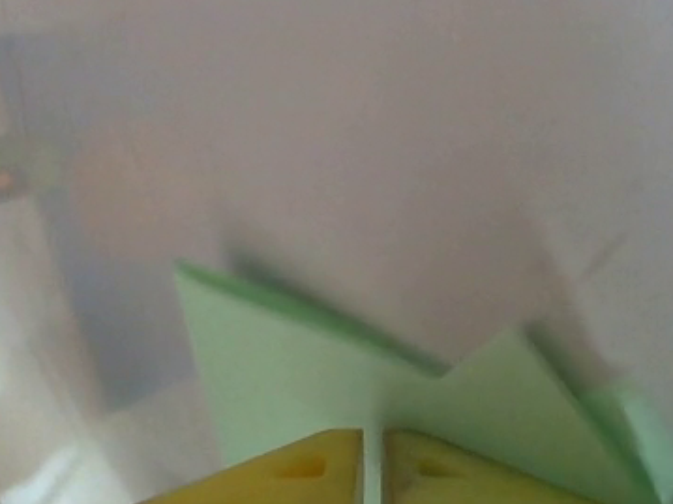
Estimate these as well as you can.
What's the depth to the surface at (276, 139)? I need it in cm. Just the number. 9.7
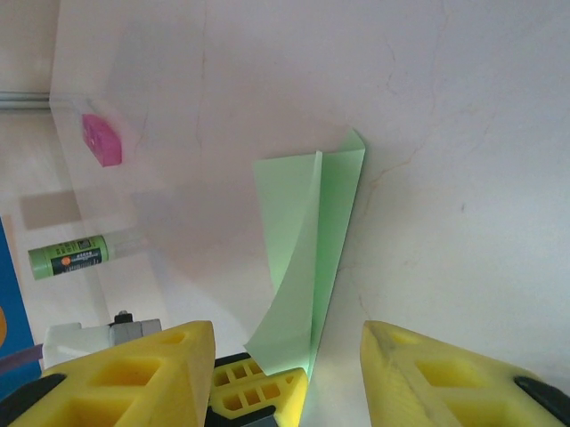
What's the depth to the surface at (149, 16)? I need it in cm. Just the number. 30.6
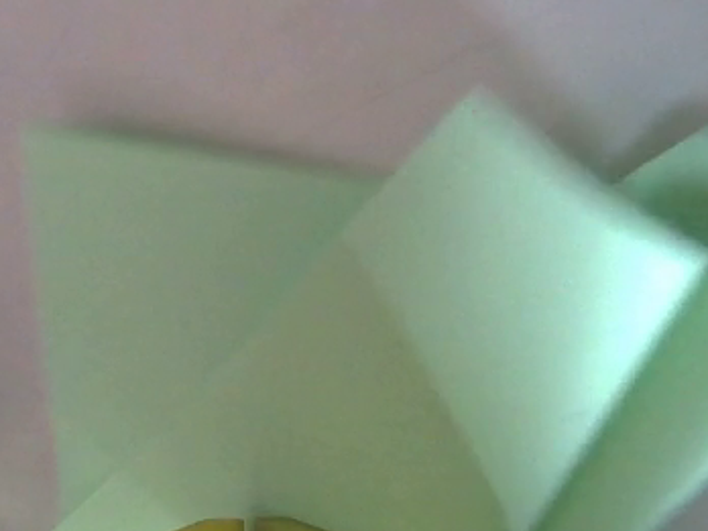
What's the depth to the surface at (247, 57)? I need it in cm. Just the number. 7.9
